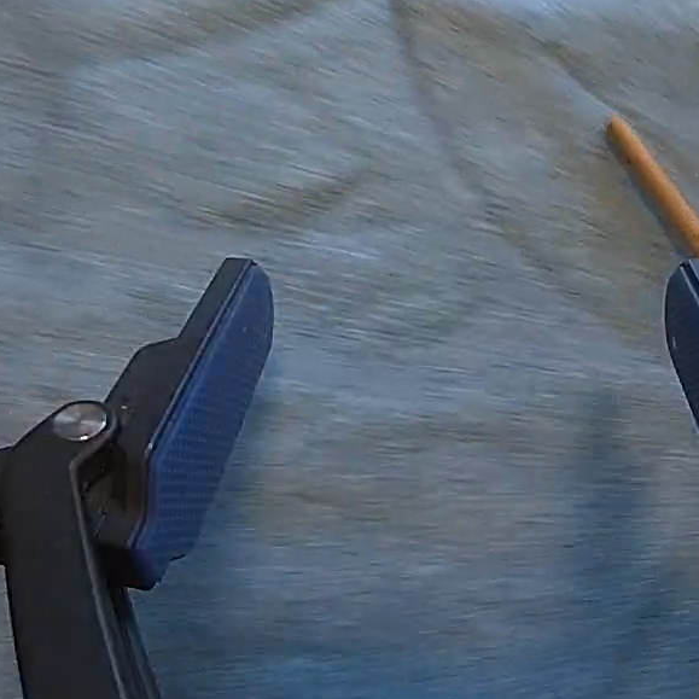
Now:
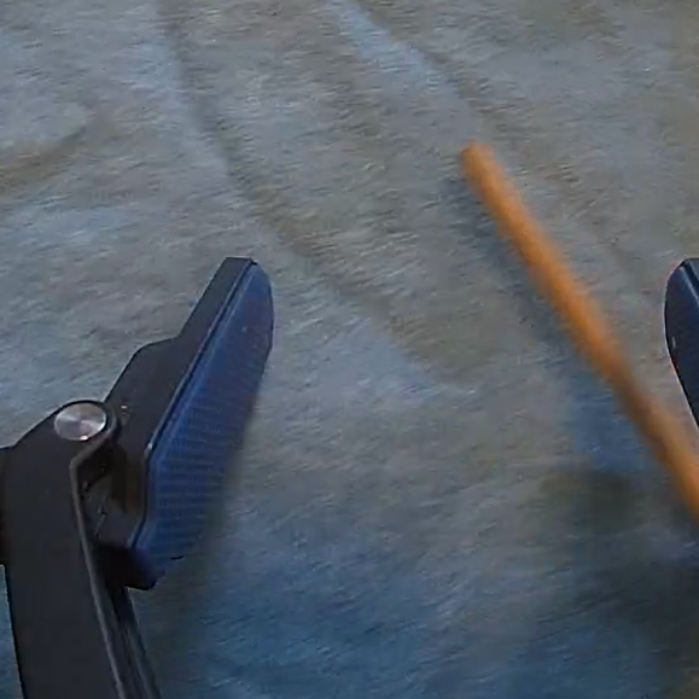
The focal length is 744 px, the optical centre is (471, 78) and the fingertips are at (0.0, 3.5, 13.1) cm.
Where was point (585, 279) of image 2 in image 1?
out of view
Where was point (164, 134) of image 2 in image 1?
[426, 174]
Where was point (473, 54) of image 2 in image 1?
[654, 108]
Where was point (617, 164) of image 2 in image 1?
out of view
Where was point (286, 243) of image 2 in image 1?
[528, 257]
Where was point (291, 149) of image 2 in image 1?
[525, 184]
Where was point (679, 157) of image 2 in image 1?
out of view
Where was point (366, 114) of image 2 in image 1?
[578, 157]
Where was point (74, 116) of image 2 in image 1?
[350, 160]
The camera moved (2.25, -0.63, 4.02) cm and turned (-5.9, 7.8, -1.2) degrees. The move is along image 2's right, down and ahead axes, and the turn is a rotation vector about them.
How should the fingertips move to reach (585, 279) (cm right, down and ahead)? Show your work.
Match in image 1: out of view, so can't triangulate
Depth ≈ 15.2 cm
Right of the camera ≈ 2.4 cm
Down from the camera ≈ 4.3 cm
From the fingertips = (right, down, depth) − fingertips = (2.4, 4.3, 15.2) − (0.0, 3.5, 13.1) = (2.4, 0.8, 2.1) cm
Would the fingertips close on that exact spot? no
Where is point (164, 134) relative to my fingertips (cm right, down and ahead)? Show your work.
Match in image 1: (426, 174)
Lens distortion: too large to triangulate
Depth ≈ 13.0 cm
Right of the camera ≈ -5.7 cm
Down from the camera ≈ 1.1 cm
From the fingertips = (right, down, depth) − fingertips = (-5.7, 1.1, 13.0) − (0.0, 3.5, 13.1) = (-5.7, -2.4, -0.1) cm
Would the fingertips close on that exact spot? no
